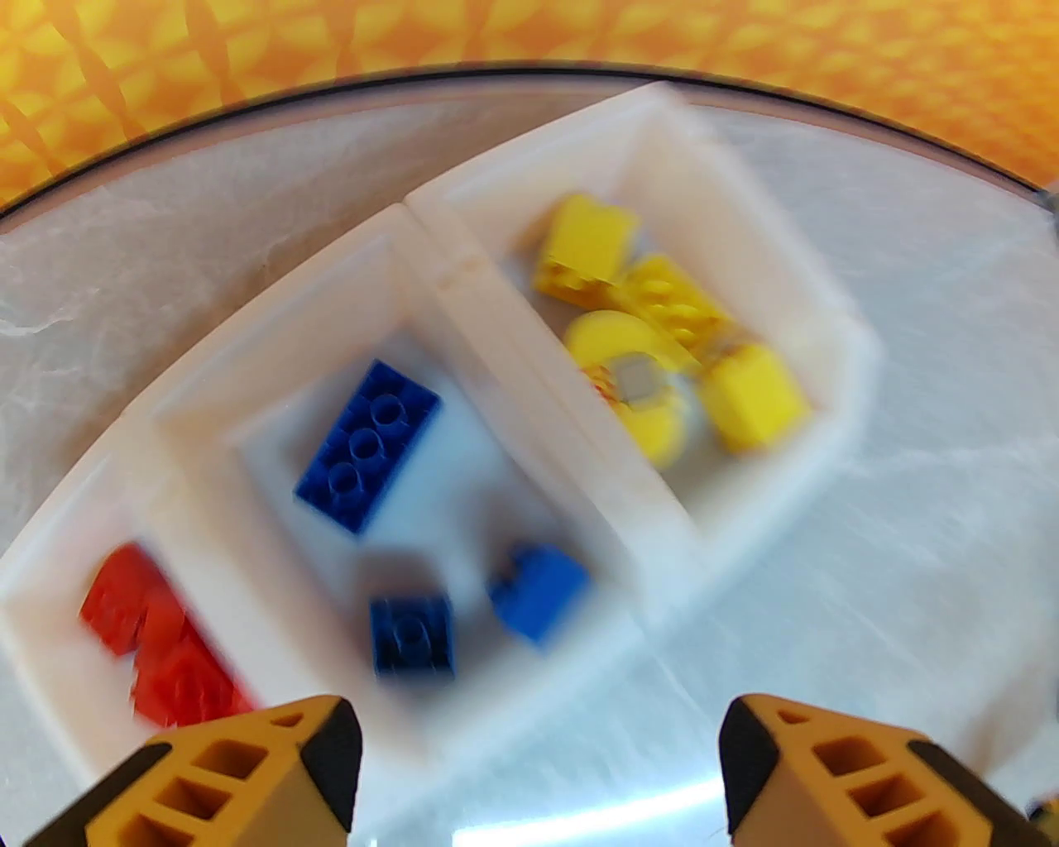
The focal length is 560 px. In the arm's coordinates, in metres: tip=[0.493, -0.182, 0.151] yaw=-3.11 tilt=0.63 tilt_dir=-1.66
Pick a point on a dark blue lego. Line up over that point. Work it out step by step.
Dark blue lego: pixel (369, 442)
Where the gripper would land: (470, 601)
Gap right in the picture ≈ -0.041 m
Gap up in the picture ≈ 0.064 m
Picture right, in the arm's axes = (cos(yaw), sin(yaw)) = (cos(-3.11), sin(-3.11)) = (-1.000, -0.032)
Picture up, in the arm's axes = (-sin(yaw), cos(yaw)) = (0.032, -1.000)
Move = gap right × picture right + gap up × picture up = -0.041 × (-1.000, -0.032) + 0.064 × (0.032, -1.000) = (0.043, -0.063) m
Goal = tip + move = (0.493, -0.182) + (0.043, -0.063) = (0.536, -0.245) m
Distance to move = √(0.043² + (-0.063)²) = 0.076 m
Lined up to begin with (within 0.02 m)? 0.076 ≥ 0.02, so no
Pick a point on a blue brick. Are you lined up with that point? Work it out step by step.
Blue brick: pixel (409, 628)
Where the gripper would land: (470, 601)
Gap right in the picture ≈ -0.025 m
Gap up in the picture ≈ -0.008 m
Picture right, in the arm's axes = (cos(yaw), sin(yaw)) = (cos(-3.11), sin(-3.11)) = (-1.000, -0.032)
Picture up, in the arm's axes = (-sin(yaw), cos(yaw)) = (0.032, -1.000)
Move = gap right × picture right + gap up × picture up = -0.025 × (-1.000, -0.032) + (-0.008) × (0.032, -1.000) = (0.025, 0.009) m
Goal = tip + move = (0.493, -0.182) + (0.025, 0.009) = (0.518, -0.173) m
Distance to move = √(0.025² + 0.009²) = 0.027 m
Lined up (within 0.02 m)? 0.027 ≥ 0.02, so no
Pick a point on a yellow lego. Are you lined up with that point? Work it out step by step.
Yellow lego: pixel (590, 236)
Where the gripper would land: (470, 601)
Gap right in the picture ≈ 0.047 m
Gap up in the picture ≈ 0.151 m
Picture right, in the arm's axes = (cos(yaw), sin(yaw)) = (cos(-3.11), sin(-3.11)) = (-1.000, -0.032)
Picture up, in the arm's axes = (-sin(yaw), cos(yaw)) = (0.032, -1.000)
Move = gap right × picture right + gap up × picture up = 0.047 × (-1.000, -0.032) + 0.151 × (0.032, -1.000) = (-0.042, -0.153) m
Goal = tip + move = (0.493, -0.182) + (-0.042, -0.153) = (0.451, -0.335) m
Distance to move = √((-0.042)² + (-0.153)²) = 0.159 m
Lined up (within 0.02 m)? 0.159 ≥ 0.02, so no
